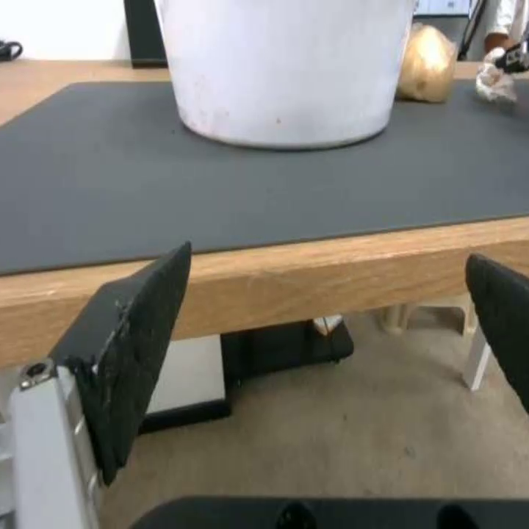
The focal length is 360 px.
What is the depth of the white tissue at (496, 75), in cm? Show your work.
Real size: about 3.8 cm
Opposite edges: (477, 75), (509, 75)
Size in pixels = 509 - 477 = 32 px
Distance = focal length * real size / size in pixels = 360 * 3.8 / 32 = 42.8 cm
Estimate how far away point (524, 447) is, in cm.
103.9
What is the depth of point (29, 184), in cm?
21.0
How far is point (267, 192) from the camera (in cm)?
21.1
